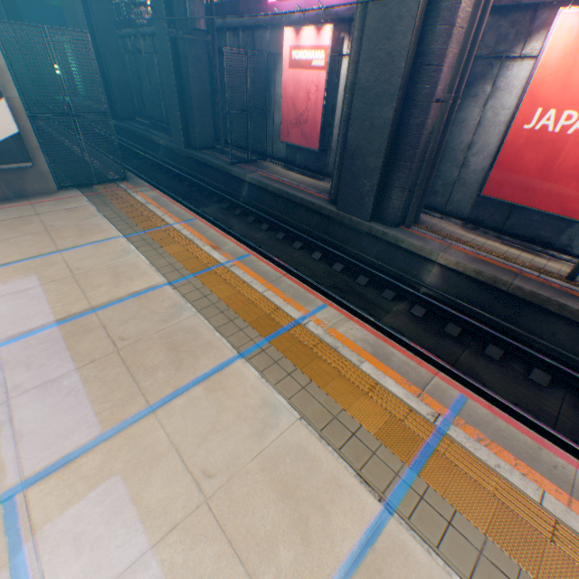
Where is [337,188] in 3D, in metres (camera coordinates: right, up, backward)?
(1.89, 3.93, -11.29)

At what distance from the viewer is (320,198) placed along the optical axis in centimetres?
1226

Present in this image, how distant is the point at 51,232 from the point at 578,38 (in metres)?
14.4

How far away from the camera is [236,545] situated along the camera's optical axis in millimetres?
3078

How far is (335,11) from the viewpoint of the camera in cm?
1096

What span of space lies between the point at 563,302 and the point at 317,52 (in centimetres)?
1213

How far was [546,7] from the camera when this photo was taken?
7.33m

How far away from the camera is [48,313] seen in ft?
18.8

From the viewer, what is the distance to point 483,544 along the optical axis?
3.23 metres

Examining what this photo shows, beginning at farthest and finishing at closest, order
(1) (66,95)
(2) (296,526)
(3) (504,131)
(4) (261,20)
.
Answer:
1. (1) (66,95)
2. (4) (261,20)
3. (3) (504,131)
4. (2) (296,526)

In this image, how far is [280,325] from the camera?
5871mm

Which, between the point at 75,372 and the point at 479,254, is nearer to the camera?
the point at 75,372

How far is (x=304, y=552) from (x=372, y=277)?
25.0 feet

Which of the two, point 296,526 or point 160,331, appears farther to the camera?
point 160,331

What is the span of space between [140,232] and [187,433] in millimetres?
6869

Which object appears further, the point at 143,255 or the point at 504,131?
the point at 504,131

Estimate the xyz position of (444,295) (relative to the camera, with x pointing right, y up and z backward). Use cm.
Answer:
(471, -18, -878)

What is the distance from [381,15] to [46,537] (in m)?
12.1

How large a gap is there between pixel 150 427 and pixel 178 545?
4.83 ft

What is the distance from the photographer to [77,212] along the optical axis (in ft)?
31.7

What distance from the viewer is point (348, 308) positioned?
8008mm

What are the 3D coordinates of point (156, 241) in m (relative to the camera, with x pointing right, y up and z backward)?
(-3.85, 1.41, -8.41)

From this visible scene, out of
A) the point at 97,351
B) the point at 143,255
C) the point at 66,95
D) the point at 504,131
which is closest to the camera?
the point at 97,351
